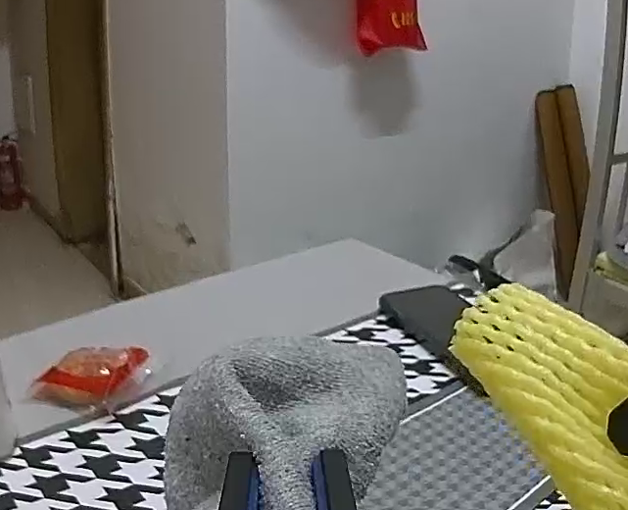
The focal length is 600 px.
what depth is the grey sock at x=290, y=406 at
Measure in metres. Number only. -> 0.13
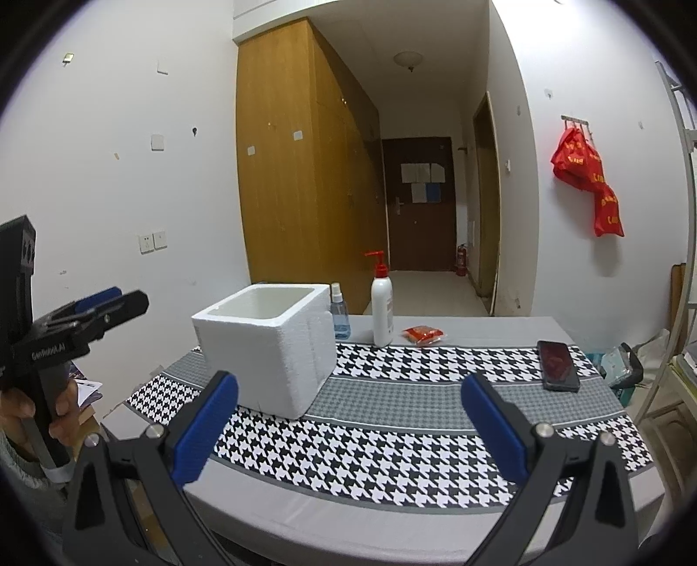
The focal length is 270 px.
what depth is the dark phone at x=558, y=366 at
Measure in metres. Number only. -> 0.38
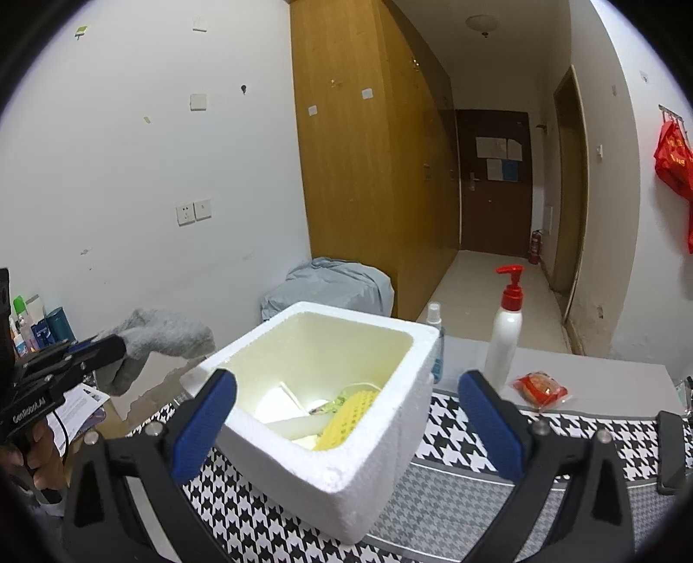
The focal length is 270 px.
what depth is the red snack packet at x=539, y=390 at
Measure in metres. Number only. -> 0.29
